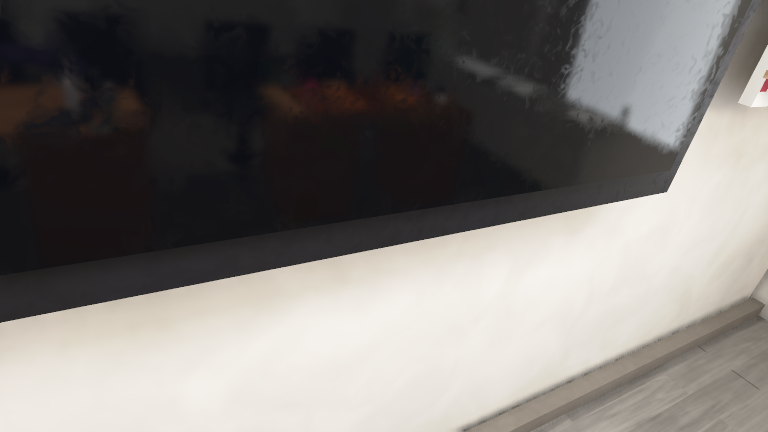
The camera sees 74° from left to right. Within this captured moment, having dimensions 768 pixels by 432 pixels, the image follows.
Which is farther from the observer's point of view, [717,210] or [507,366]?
[717,210]

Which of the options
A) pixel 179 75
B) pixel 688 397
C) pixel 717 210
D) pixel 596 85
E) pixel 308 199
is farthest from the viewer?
pixel 688 397

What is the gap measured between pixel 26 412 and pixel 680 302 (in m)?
2.907

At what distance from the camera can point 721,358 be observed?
9.634 ft

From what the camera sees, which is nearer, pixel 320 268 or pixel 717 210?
pixel 320 268

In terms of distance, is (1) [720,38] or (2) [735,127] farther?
(2) [735,127]

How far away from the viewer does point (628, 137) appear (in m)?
1.264

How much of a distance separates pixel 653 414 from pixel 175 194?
2.577 m

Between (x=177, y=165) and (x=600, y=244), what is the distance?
5.467 feet

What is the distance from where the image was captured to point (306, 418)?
150.9 centimetres

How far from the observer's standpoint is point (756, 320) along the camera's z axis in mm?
3348

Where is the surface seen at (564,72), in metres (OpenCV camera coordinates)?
(0.363, -0.289, 1.020)

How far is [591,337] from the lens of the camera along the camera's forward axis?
92.37 inches

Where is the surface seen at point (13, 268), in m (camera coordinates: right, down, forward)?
(-0.480, 0.068, 0.657)

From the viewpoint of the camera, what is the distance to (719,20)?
1.215 meters

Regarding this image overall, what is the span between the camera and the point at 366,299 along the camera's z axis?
4.527ft

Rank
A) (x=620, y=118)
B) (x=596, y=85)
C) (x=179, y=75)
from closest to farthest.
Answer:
(x=179, y=75) → (x=596, y=85) → (x=620, y=118)

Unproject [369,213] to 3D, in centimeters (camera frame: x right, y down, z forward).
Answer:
(-2.7, -0.5, 93.5)

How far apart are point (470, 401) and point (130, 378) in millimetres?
1343

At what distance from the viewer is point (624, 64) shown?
110.9cm

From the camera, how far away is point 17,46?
54.5 cm

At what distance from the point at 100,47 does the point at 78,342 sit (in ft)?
2.170

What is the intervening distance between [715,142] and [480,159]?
4.926 feet
